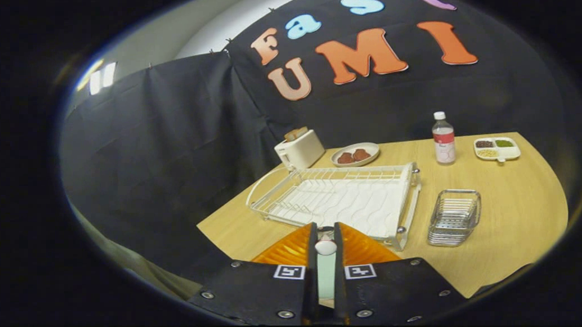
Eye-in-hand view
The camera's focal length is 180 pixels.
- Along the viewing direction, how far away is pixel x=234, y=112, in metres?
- ~1.17 m
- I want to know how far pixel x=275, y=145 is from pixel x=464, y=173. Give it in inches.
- ~42 in
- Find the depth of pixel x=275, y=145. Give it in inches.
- ~48 in
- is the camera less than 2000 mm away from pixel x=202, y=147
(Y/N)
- Y
